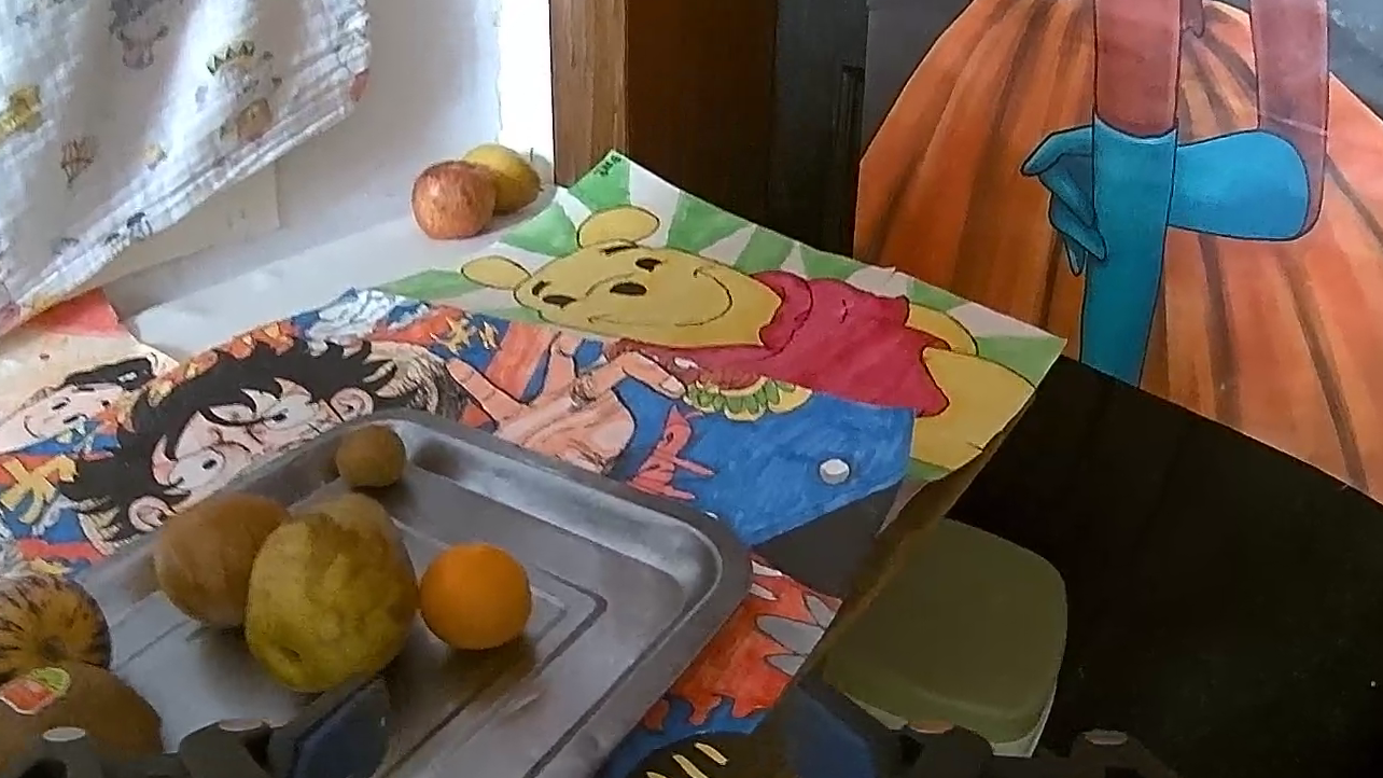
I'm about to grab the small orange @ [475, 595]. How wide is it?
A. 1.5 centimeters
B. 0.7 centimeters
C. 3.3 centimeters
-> C
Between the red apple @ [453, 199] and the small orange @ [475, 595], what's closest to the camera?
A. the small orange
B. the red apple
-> A
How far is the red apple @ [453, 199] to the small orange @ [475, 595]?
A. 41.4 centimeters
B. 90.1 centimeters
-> A
